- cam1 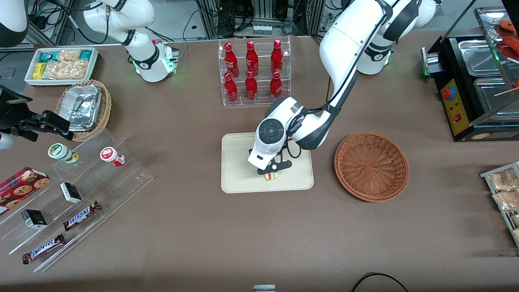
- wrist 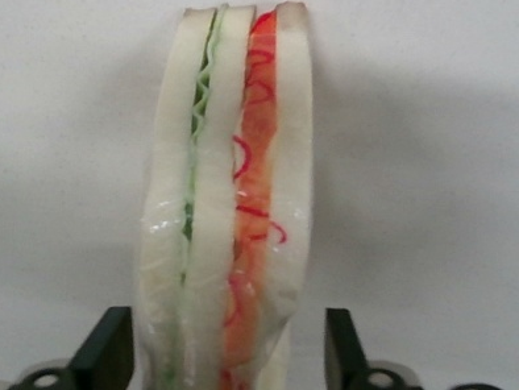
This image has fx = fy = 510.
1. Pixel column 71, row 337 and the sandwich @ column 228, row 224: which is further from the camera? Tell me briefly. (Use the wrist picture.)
Probably pixel column 71, row 337.
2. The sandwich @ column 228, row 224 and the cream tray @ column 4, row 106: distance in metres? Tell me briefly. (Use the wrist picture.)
~0.123 metres
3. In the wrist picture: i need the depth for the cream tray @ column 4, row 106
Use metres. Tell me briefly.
That's 0.204 metres.
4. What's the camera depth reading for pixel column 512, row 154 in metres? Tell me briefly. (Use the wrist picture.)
0.210 metres or so.
